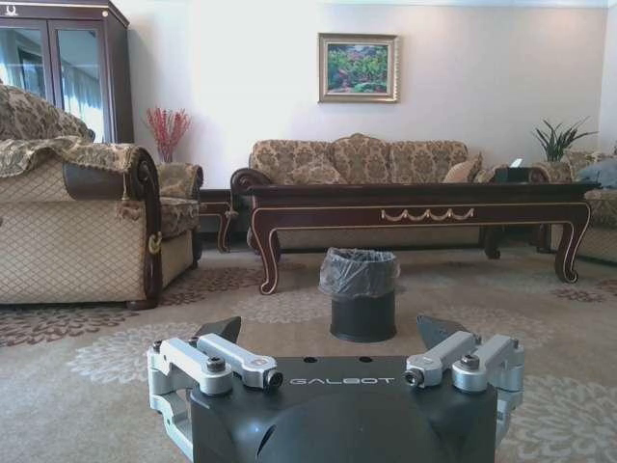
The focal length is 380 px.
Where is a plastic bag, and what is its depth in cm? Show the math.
Pixel: (352, 274)
Endpoints: (320, 273), (398, 276)
Size in pixels = sqrt((398 - 320)**2 + (276 - 273)**2) = 78 px
True size ~ 25.3 cm
Distance from the camera = focal length * true size / size in pixels = 380 * 25.3 / 78 = 123.3 cm
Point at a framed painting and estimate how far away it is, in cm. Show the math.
Pixel: (359, 63)
Endpoints: (319, 67), (399, 68)
Size in pixels = sqrt((399 - 319)**2 + (68 - 67)**2) = 80 px
True size ~ 79.4 cm
Distance from the camera = focal length * true size / size in pixels = 380 * 79.4 / 80 = 377.2 cm
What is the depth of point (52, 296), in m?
1.507
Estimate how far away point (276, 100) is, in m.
3.712
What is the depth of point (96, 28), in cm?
312.4
